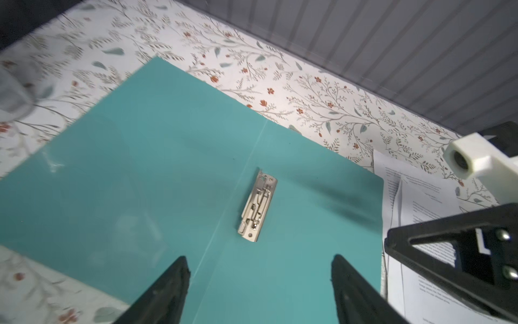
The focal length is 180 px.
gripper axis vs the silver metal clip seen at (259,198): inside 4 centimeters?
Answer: no
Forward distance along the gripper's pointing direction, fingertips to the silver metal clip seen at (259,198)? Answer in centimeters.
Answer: 15.8
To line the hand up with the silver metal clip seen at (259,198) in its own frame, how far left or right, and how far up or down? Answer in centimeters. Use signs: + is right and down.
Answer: 0.4, 7.9
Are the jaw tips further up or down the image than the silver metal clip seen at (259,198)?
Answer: down
